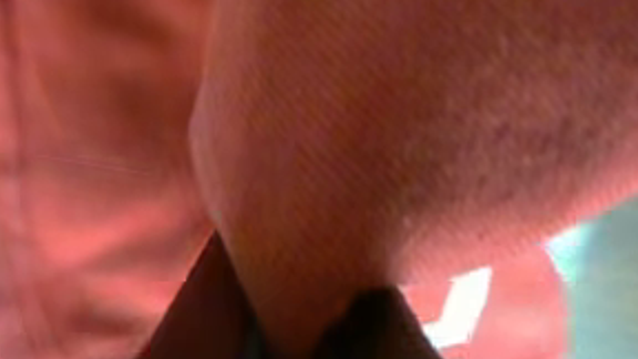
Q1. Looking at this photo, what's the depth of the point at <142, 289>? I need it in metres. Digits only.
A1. 0.192

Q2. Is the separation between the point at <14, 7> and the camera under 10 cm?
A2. No.

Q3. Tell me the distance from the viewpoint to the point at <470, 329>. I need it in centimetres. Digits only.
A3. 26.8

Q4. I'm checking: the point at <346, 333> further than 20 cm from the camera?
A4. No.

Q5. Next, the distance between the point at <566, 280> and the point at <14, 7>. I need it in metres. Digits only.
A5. 0.215

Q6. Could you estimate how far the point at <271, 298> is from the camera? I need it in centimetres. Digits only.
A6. 8.0

